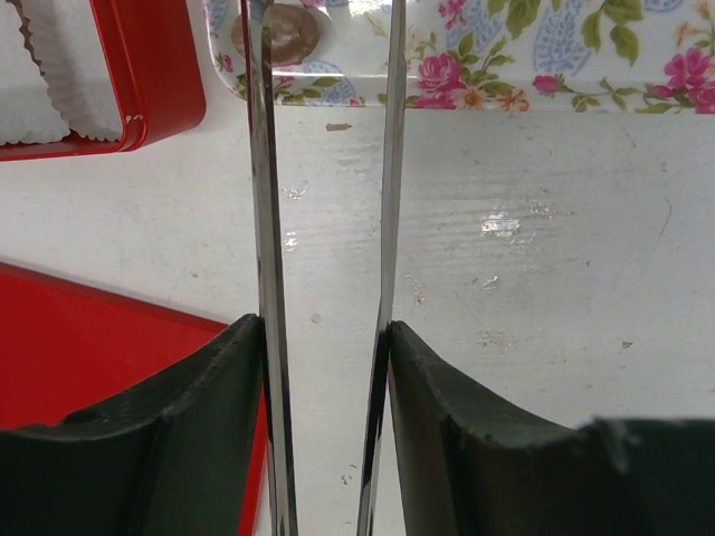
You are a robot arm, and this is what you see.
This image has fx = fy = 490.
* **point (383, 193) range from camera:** 0.240 meters
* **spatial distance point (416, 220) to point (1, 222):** 0.258 meters
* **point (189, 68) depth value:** 0.223 meters
